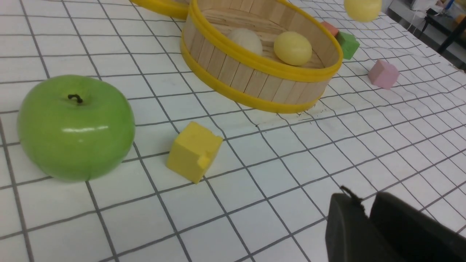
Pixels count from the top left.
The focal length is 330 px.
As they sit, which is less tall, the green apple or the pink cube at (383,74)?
the pink cube
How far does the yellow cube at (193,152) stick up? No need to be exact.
34 millimeters
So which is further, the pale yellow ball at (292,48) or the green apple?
the pale yellow ball
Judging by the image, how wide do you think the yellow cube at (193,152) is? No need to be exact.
38 millimeters
